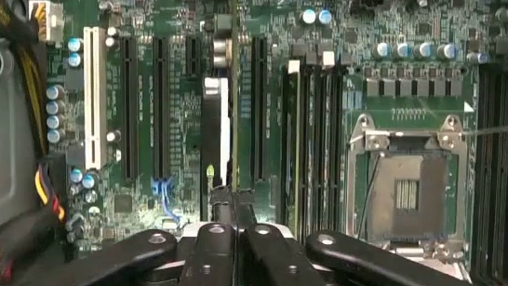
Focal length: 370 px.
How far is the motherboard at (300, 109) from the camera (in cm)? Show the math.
Real span ≈ 27.1 cm
Edge pixels: (47, 111), (477, 108)
Span in the image = √((477 - 47)² + (111 - 108)²) = 430 px
Distance from the camera = focal length × real span / span in the image = 370 × 27.1 / 430 = 23.3 cm
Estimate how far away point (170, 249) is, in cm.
9.7
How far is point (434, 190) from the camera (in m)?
0.232
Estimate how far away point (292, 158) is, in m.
0.231
